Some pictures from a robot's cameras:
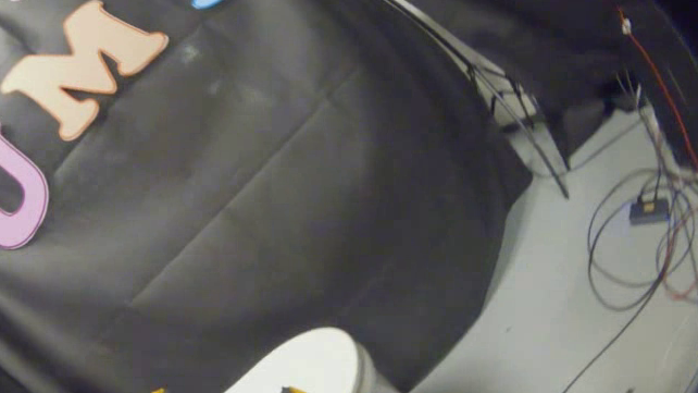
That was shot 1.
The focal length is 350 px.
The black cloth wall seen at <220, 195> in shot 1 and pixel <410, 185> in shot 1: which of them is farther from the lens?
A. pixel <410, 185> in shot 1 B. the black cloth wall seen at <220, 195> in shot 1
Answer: A. pixel <410, 185> in shot 1
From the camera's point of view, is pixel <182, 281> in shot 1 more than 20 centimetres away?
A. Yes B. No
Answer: A. Yes
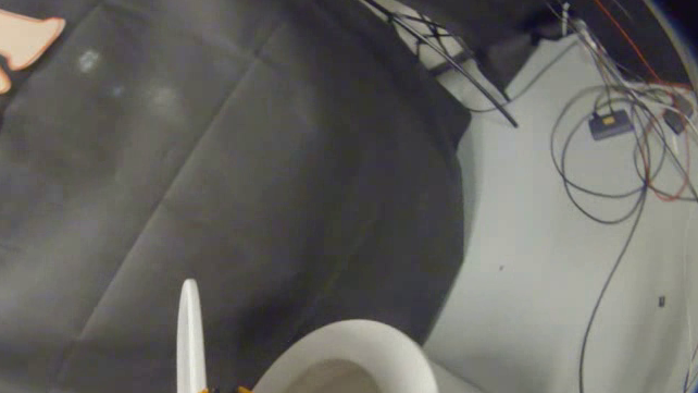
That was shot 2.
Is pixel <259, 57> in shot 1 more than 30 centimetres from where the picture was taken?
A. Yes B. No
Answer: A. Yes
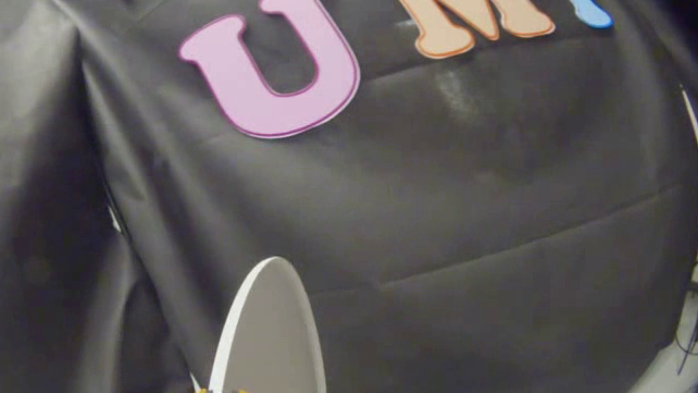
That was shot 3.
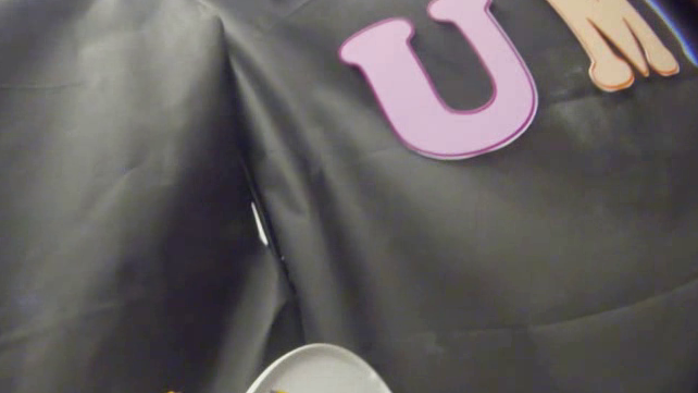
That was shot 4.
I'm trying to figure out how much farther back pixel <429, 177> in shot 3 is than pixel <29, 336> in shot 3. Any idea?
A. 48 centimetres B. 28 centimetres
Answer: B. 28 centimetres
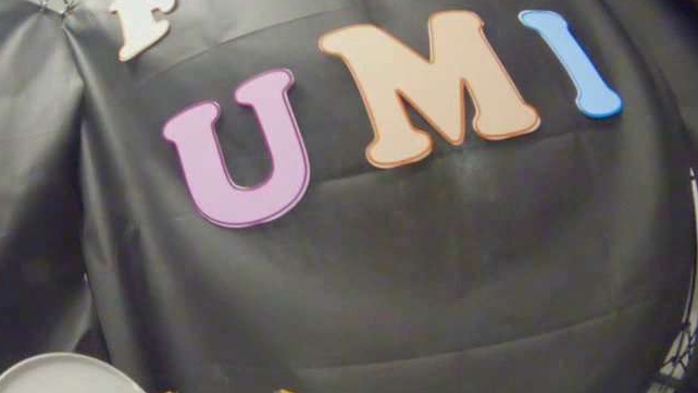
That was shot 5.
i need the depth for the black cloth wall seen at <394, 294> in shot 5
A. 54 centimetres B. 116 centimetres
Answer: A. 54 centimetres
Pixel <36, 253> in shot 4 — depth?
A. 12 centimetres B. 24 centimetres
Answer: B. 24 centimetres
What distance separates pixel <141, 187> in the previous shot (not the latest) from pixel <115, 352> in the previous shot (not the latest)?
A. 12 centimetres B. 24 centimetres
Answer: B. 24 centimetres
